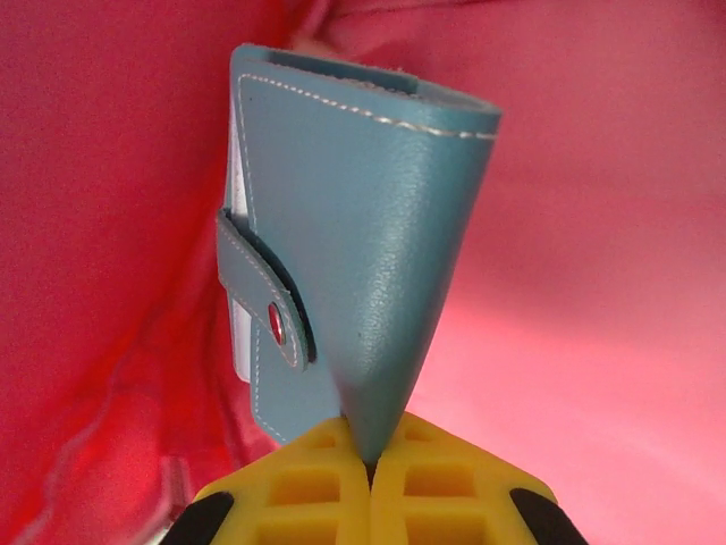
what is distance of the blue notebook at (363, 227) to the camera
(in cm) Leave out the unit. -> 6
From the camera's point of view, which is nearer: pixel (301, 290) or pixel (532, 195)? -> pixel (301, 290)
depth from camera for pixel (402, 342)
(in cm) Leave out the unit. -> 7
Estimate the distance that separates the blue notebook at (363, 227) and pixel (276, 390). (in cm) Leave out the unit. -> 6
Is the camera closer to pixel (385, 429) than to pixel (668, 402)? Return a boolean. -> true
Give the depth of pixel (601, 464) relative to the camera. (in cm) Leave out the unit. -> 18
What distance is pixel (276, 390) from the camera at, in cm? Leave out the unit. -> 11
